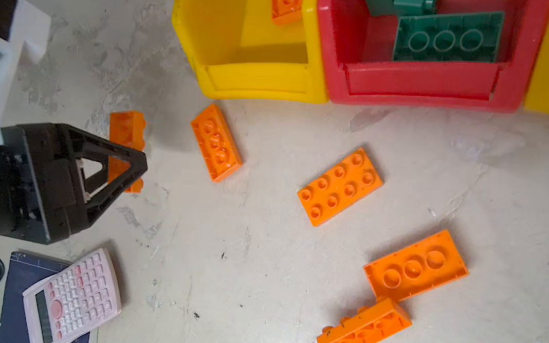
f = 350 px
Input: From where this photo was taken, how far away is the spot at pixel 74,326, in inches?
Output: 15.0 inches
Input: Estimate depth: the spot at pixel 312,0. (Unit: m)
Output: 0.230 metres
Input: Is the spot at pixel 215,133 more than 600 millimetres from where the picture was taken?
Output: No
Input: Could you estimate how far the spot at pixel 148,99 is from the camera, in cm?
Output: 40.1 centimetres
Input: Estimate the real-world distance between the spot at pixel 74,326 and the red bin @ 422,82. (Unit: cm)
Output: 41.8 centimetres
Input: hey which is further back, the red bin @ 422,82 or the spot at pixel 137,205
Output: The spot at pixel 137,205
